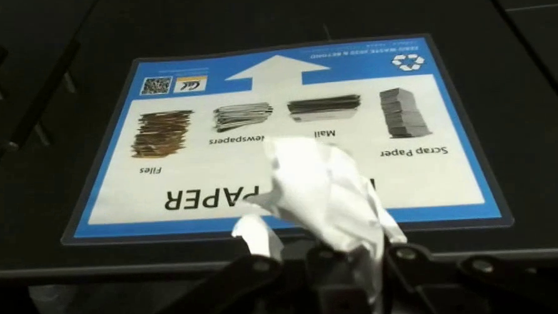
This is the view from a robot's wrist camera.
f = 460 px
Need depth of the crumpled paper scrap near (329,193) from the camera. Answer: 15.2 centimeters
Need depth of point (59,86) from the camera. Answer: 44.6 centimeters
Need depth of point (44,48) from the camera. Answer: 51.1 centimeters
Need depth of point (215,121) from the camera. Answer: 38.4 centimeters
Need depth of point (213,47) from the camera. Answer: 47.3 centimeters
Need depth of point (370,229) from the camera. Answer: 14.4 centimeters
